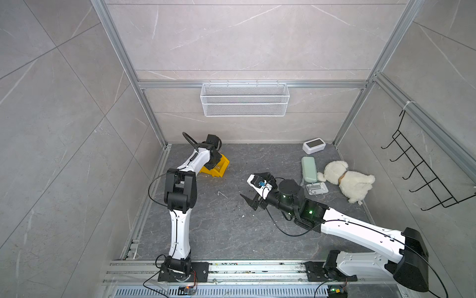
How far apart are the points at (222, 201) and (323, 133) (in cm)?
81.3
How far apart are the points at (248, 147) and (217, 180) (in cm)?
32.8
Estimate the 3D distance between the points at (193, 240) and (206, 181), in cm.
32.2
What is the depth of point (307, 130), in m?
1.207
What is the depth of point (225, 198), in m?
0.973
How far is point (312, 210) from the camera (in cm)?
53.9
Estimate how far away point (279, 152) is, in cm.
119.1
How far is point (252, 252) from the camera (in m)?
0.804
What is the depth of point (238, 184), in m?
1.027
